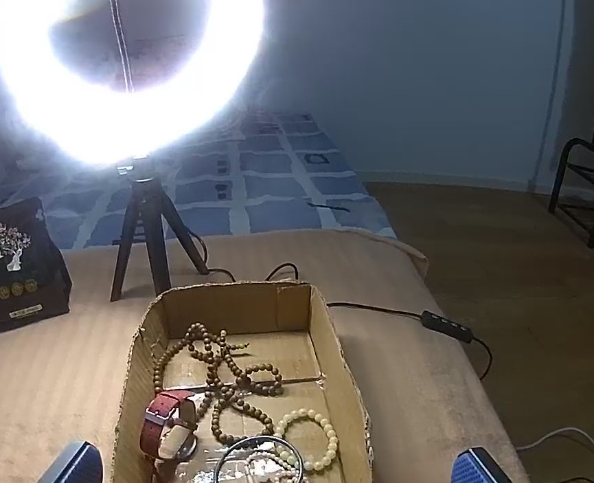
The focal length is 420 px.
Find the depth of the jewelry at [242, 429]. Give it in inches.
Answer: 13.3 in.
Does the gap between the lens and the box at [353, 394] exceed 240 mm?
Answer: Yep.
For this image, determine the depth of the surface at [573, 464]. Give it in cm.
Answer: Around 61.7 cm.
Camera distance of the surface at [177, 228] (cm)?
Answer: Around 50.1 cm.
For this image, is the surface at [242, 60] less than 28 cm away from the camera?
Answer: Nope.
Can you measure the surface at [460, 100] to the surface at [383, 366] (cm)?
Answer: Around 165.4 cm, point to point.
